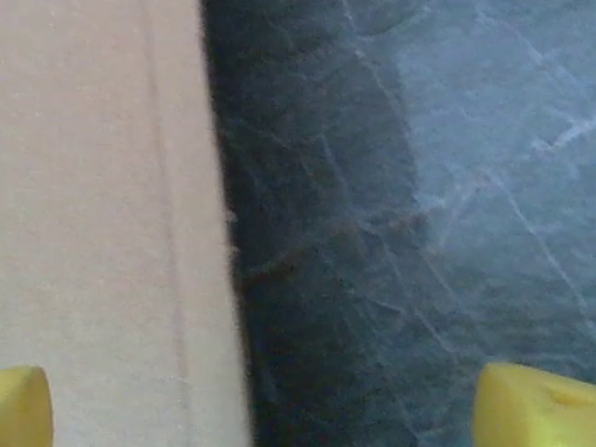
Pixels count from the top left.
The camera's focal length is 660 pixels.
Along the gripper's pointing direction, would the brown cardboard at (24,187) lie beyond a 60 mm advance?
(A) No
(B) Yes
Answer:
B
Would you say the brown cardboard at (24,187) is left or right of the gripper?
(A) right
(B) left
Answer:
B
